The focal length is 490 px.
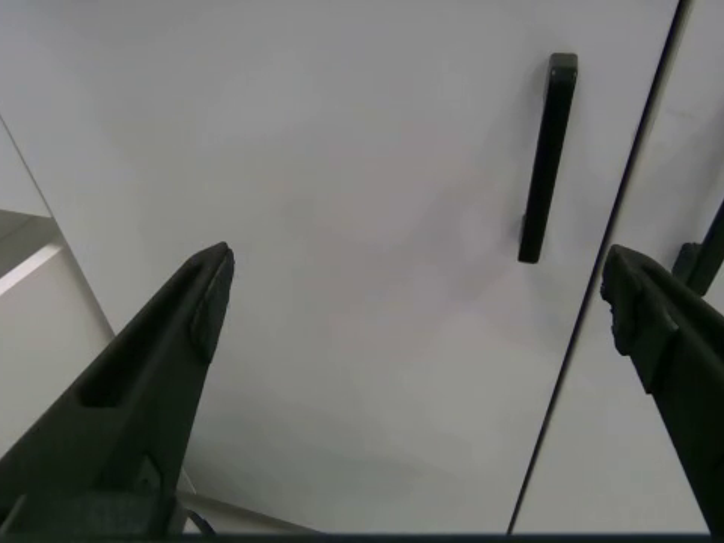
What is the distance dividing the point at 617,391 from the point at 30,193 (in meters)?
0.445

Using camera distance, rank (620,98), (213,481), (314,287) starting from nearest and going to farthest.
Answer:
(620,98) → (314,287) → (213,481)

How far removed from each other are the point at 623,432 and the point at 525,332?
11.8cm

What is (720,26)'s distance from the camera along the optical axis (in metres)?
0.185

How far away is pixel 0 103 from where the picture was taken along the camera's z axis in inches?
12.86

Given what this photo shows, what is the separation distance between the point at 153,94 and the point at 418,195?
0.528 ft

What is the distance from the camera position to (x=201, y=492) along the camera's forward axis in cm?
65.2

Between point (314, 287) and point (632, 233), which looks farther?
point (314, 287)

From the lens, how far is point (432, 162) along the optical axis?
0.846ft

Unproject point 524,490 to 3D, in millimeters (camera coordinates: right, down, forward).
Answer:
(144, 197, 432)

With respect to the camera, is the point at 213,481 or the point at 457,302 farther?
the point at 213,481

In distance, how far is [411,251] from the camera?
29.9 centimetres

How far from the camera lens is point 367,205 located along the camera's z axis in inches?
11.32

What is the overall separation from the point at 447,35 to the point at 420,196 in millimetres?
85

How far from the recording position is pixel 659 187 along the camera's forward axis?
23.1 cm

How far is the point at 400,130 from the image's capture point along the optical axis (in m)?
0.252

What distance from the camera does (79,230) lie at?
38.6 centimetres

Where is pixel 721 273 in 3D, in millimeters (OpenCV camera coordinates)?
(188, 1, 248)

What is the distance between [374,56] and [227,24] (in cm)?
7.6

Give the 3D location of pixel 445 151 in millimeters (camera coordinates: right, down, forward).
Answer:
(43, -61, 252)

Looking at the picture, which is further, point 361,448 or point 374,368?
point 361,448

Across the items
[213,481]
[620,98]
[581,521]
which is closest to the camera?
[620,98]
